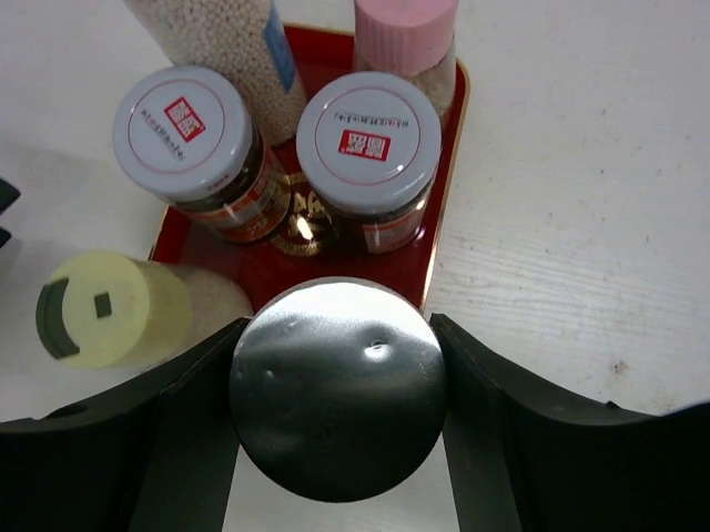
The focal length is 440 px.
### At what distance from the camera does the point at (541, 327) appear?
about 25.8 cm

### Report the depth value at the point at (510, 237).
about 26.9 cm

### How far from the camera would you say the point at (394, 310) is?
about 10.9 cm

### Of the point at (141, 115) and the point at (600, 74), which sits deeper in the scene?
the point at (600, 74)

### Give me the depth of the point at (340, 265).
about 27.3 cm

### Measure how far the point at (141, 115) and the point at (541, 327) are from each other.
about 24.0 cm

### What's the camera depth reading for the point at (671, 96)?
about 27.7 cm

